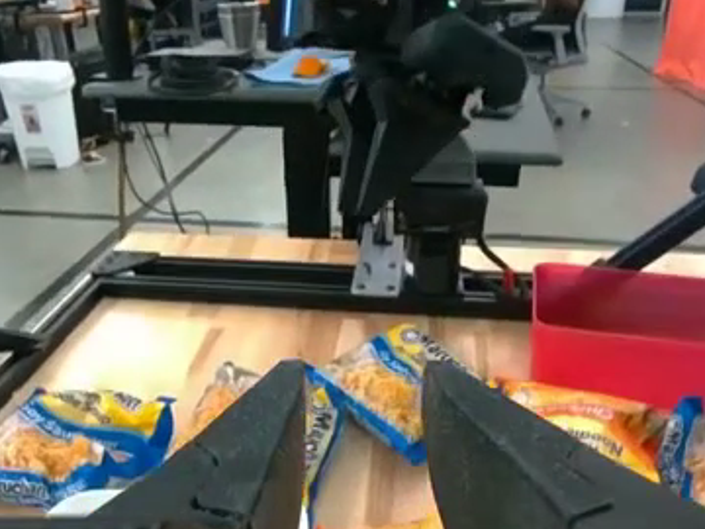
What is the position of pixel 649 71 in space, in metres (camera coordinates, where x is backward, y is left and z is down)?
(-5.525, -2.483, -1.620)

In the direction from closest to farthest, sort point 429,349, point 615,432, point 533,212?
1. point 615,432
2. point 429,349
3. point 533,212

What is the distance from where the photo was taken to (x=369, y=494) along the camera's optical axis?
1.451 feet

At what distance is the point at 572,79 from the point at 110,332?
17.588 ft

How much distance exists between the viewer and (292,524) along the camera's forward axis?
0.275 feet

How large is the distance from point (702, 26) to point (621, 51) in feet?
3.032

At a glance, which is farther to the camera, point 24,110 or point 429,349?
point 24,110

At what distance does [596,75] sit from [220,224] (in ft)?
12.414

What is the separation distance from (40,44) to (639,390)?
4766 mm

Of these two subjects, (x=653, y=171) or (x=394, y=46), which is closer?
(x=394, y=46)

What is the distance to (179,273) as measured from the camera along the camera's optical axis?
0.724 metres

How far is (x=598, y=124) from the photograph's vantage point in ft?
15.024

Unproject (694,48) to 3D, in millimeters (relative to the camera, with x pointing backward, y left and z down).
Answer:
(-4943, -2550, -1620)

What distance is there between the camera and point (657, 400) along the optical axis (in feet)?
1.696

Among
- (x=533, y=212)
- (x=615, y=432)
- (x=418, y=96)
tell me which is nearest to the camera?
(x=418, y=96)

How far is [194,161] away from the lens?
153.41 inches

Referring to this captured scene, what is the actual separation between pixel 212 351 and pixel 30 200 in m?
3.277

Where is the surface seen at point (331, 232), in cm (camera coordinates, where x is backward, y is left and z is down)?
(-109.7, 3.7, -5.5)

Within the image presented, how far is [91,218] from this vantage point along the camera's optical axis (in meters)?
3.171

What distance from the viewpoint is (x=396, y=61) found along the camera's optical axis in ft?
1.252

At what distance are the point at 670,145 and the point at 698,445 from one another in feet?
13.556

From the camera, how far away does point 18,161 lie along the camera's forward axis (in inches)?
157.75

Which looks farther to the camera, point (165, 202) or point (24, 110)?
point (24, 110)
